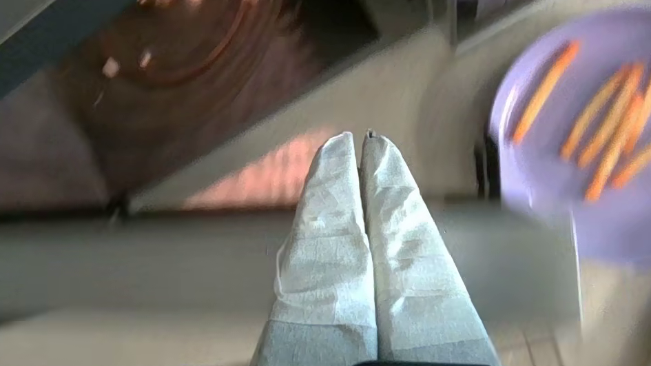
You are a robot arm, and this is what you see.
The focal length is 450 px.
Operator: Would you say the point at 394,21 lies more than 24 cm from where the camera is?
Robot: Yes
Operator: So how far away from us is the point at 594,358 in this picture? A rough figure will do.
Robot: 37 cm
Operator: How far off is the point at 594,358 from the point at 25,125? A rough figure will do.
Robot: 54 cm
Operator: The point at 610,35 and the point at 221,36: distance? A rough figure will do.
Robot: 31 cm
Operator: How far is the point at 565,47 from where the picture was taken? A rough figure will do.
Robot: 35 cm
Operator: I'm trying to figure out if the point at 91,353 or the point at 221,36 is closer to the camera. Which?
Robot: The point at 221,36
